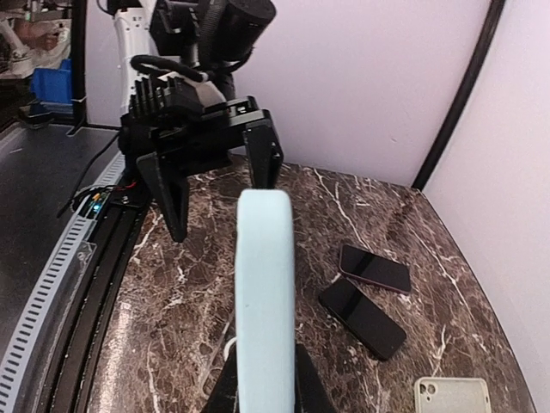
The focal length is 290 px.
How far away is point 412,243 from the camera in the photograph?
1.947ft

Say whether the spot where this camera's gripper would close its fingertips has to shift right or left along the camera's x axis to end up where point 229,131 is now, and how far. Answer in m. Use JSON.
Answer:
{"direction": "left", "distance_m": 0.030}

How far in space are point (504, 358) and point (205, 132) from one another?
625 mm

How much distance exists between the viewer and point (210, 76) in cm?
24.8

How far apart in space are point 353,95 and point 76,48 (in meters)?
0.706

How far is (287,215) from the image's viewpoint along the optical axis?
65 millimetres

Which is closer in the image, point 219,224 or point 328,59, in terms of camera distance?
point 219,224

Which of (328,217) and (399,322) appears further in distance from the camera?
(328,217)

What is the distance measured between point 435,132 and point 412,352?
649 mm

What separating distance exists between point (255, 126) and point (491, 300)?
2.131ft

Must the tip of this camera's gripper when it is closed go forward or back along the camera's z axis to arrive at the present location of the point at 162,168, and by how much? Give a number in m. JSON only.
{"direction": "forward", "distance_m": 0.136}

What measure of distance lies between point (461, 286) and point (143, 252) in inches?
24.22

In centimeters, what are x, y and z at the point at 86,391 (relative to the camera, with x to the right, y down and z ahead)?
(-20.4, 20.7, 24.4)

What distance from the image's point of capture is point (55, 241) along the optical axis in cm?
38.4

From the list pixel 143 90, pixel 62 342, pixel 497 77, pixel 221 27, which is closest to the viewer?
pixel 143 90

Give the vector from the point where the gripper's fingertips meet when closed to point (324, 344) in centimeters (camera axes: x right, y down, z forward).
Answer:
(7.9, 13.6, 27.6)

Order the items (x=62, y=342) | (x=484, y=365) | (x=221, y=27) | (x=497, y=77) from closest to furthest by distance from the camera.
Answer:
(x=221, y=27)
(x=62, y=342)
(x=484, y=365)
(x=497, y=77)

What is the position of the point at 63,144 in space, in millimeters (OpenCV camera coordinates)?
(-497, -154, 590)

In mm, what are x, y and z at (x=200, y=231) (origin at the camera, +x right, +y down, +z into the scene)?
(-112, 42, 488)

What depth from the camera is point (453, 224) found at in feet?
2.262

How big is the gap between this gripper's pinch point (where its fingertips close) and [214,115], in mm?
190

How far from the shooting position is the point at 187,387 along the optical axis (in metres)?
0.286

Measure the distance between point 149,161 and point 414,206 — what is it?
704 mm

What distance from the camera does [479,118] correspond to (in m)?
0.617

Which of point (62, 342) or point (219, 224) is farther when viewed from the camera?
point (219, 224)

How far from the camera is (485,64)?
58.3 centimetres

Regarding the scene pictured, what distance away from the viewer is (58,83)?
2.305 ft
